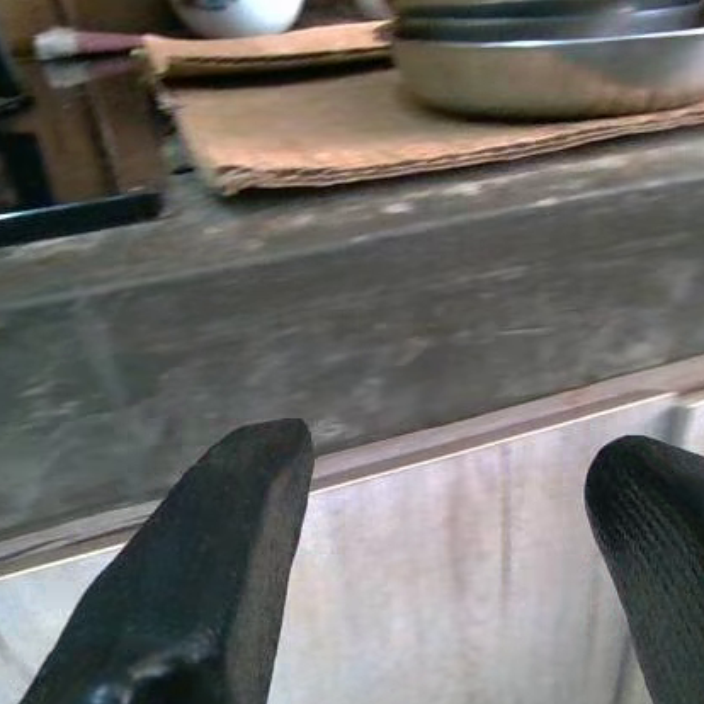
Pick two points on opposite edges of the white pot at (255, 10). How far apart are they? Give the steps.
True span: about 10.4 cm
Opposite edges: (176, 10), (300, 10)
Apparent span = 300 - 176 = 124 px
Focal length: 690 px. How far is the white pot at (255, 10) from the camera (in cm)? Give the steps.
Depth = focal length * true span / apparent span = 690 * 10.4 / 124 = 57.9 cm
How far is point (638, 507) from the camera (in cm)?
8.8
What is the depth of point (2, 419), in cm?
19.5
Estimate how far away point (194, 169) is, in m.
0.264
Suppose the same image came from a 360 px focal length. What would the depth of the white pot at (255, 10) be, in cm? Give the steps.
Depth = focal length * true span / apparent span = 360 * 10.4 / 124 = 30.2 cm
